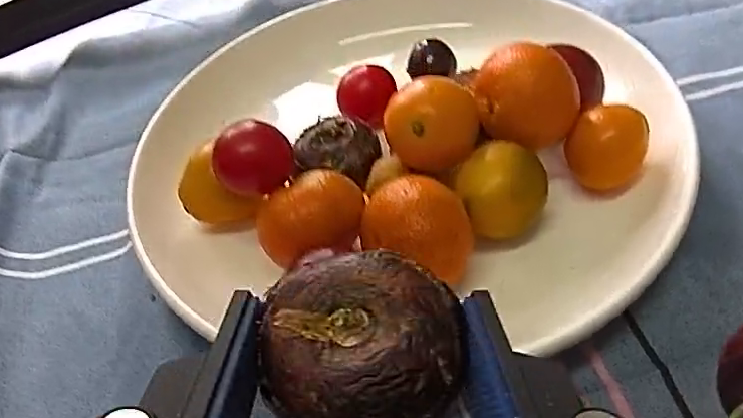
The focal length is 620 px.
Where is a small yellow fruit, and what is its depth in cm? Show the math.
Location: (504, 183)
Opposite edges: (483, 143), (525, 231)
Span in pixels = sqrt((525 - 483)^2 + (231 - 143)^2) = 98 px
True span: about 3.8 cm
Distance = focal length * true span / span in pixels = 620 * 3.8 / 98 = 24.0 cm
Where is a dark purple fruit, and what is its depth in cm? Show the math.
Location: (358, 333)
Opposite edges: (260, 364), (463, 353)
Span in pixels = sqrt((463 - 260)^2 + (364 - 353)^2) = 203 px
True span: about 3.6 cm
Distance = focal length * true span / span in pixels = 620 * 3.6 / 203 = 11.0 cm
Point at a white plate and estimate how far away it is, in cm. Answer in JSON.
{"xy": [593, 251], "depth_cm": 23.0}
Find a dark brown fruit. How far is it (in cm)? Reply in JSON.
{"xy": [336, 143], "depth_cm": 27.3}
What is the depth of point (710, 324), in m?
0.200
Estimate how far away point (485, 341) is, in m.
0.103
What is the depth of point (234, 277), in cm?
24.9
